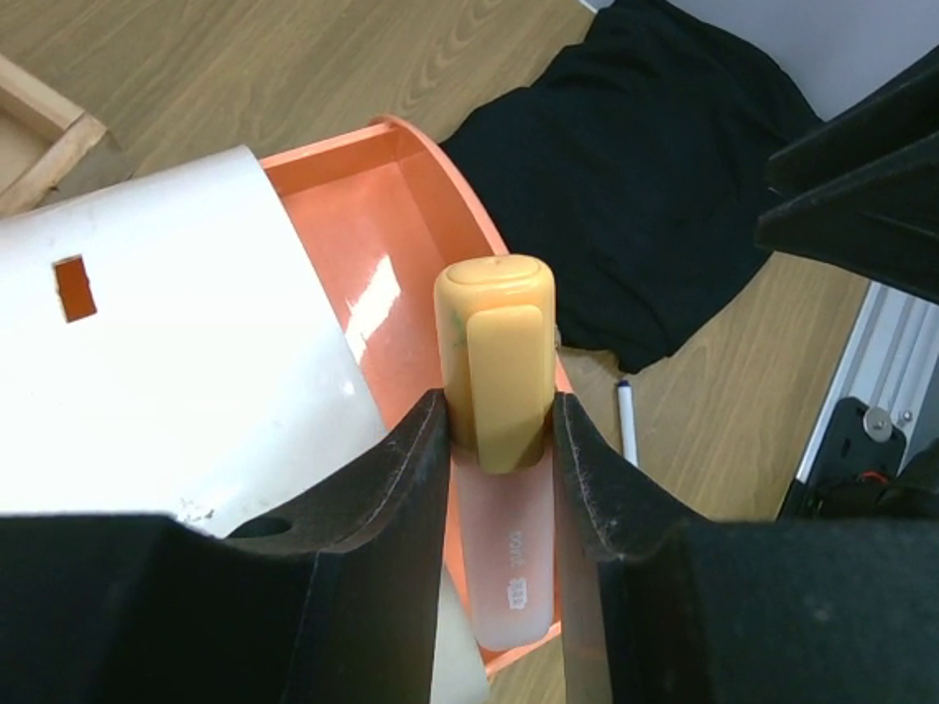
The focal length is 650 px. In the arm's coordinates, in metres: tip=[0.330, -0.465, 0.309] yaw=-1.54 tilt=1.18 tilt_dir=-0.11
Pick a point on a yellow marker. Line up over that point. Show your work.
Yellow marker: at (494, 334)
Where the gripper would land: (503, 406)
Gap right in the image ≈ -0.011 m
Gap up in the image ≈ 0.008 m
Image right, in the arm's axes = (cos(yaw), sin(yaw)) = (cos(-1.54), sin(-1.54)) = (0.031, -1.000)
Image up, in the arm's axes = (-sin(yaw), cos(yaw)) = (1.000, 0.031)
Move = gap right × image right + gap up × image up = -0.011 × (0.031, -1.000) + 0.008 × (1.000, 0.031) = (0.008, 0.011) m
New position = tip + move = (0.330, -0.465) + (0.008, 0.011) = (0.338, -0.454) m
Distance to move = √(0.008² + 0.011²) = 0.014 m
Lined up before moving (within 0.02 m)? 0.014 < 0.02, so yes
